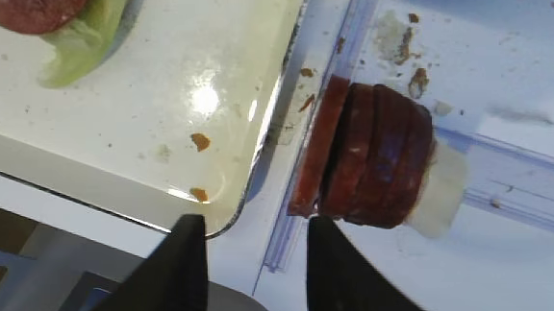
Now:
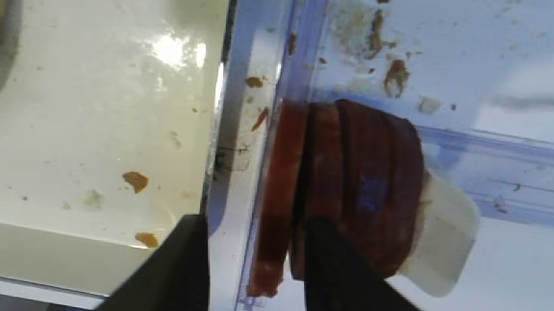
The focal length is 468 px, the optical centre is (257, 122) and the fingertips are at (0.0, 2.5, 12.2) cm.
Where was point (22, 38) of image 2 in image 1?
[140, 16]
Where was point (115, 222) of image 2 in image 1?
[177, 175]
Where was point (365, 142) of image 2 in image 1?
[390, 107]
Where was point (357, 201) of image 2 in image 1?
[379, 147]
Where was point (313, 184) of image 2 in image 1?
[349, 129]
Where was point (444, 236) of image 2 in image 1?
[444, 188]
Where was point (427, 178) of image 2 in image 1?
[434, 144]
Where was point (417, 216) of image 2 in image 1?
[424, 173]
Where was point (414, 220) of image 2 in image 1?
[421, 176]
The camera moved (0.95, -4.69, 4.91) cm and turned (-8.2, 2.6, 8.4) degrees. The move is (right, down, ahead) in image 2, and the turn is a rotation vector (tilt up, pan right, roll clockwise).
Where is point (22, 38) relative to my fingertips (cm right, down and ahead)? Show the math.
Match in image 1: (140, 16)
Lens distortion: small
Without the rotation = (140, 16) rotated by (8.2, -2.6, -8.4) degrees = (92, -38)
Disparity in y = -38 - 38 = -76 px
Pixels from centre = -38 - 122 = -160 px
Depth = (focal length * move down - pixels from centre * move ahead) / disparity = (468 * (-4.69) - (-160) * 4.91) / (-76) = (-2194.92 - (-785.6)) / (-76) = -1409.32 / (-76) = 18.5 cm
Right of the camera = (x - centre x) * depth / focal length = (22 - 257) * 18.5 / 468 = -9.3 cm
Down from the camera = (y - centre y) * depth / focal length = (38 - 122) * 18.5 / 468 = -3.3 cm
From the fingertips = (right, down, depth) - fingertips = (-9.3, -3.3, 18.5) - (0.0, 2.5, 12.2) = (-9.3, -5.8, 6.3) cm
Between the fingers? no
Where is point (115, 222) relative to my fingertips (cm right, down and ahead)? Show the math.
Match in image 1: (177, 175)
Lens distortion: small
Without the rotation = (177, 175) rotated by (8.2, -2.6, -8.4) degrees = (159, 121)
Disparity in y = 121 - 222 = -101 px
Pixels from centre = 121 - 122 = -1 px
Depth = (focal length * move down - pixels from centre * move ahead) / disparity = (468 * (-4.69) - (-1) * 4.91) / (-101) = (-2194.92 - (-4.91)) / (-101) = -2190.01 / (-101) = 21.7 cm
Right of the camera = (x - centre x) * depth / focal length = (115 - 257) * 21.7 / 468 = -6.6 cm
Down from the camera = (y - centre y) * depth / focal length = (222 - 122) * 21.7 / 468 = 4.6 cm
From the fingertips = (right, down, depth) - fingertips = (-6.6, 4.6, 21.7) - (0.0, 2.5, 12.2) = (-6.6, 2.1, 9.5) cm
Between the fingers? no
